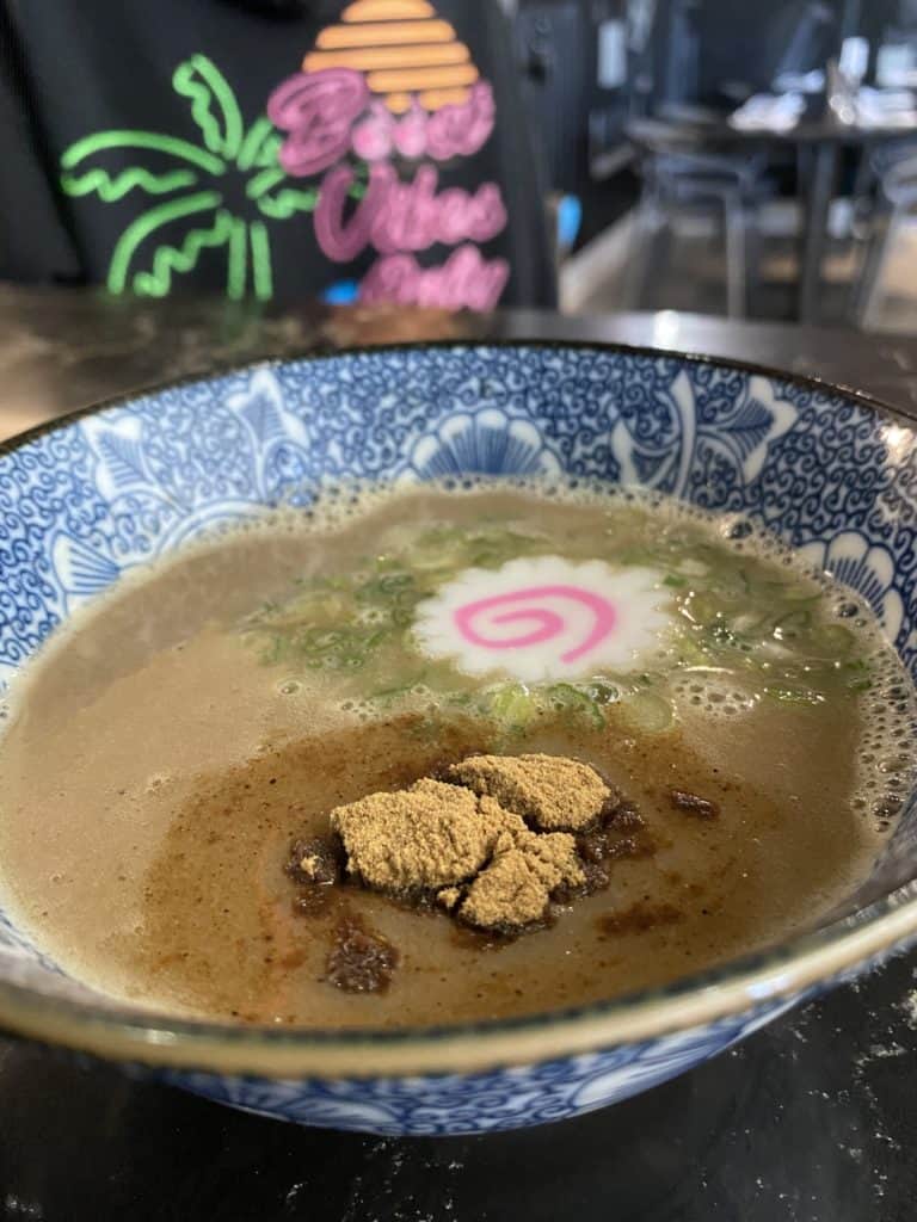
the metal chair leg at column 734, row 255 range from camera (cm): 470
